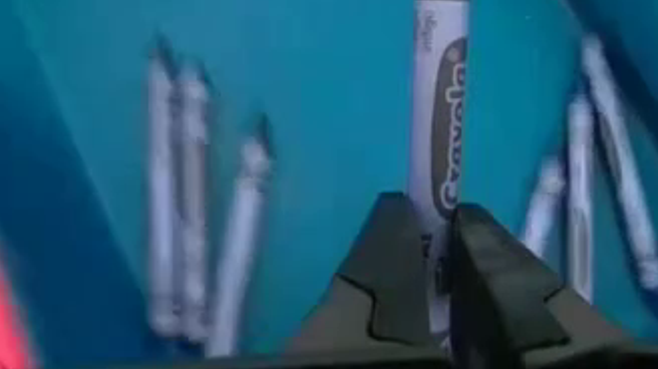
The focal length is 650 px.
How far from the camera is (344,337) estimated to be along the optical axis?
0.064m

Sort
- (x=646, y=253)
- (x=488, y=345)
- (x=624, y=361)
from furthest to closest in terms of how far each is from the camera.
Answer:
(x=646, y=253), (x=488, y=345), (x=624, y=361)

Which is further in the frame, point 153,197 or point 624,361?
point 153,197

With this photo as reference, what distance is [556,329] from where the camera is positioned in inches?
2.54

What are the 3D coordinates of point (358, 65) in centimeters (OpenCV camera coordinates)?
(1.0, -4.2, 22.8)

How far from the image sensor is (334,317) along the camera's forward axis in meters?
0.068

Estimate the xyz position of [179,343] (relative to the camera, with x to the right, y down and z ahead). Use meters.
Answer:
(-0.046, 0.049, 0.210)

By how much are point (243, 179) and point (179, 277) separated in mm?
37

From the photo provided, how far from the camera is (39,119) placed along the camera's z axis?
20.4 cm

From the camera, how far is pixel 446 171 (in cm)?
9.7

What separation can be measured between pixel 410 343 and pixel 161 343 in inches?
6.24

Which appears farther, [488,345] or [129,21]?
[129,21]

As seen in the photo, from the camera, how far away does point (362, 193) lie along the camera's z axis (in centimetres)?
21.9

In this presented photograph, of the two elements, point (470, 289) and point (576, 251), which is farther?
point (576, 251)

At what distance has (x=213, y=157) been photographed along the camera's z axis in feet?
0.728

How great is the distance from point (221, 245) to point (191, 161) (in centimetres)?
2.9

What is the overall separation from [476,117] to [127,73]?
122 millimetres

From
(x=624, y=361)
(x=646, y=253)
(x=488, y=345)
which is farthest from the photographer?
(x=646, y=253)

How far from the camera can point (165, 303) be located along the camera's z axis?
20.5 centimetres

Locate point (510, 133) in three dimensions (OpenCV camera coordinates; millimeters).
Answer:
(63, -18, 222)

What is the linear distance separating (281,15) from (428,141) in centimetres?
15.0

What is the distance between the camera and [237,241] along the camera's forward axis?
0.210m

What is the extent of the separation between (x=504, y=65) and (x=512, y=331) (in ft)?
0.573
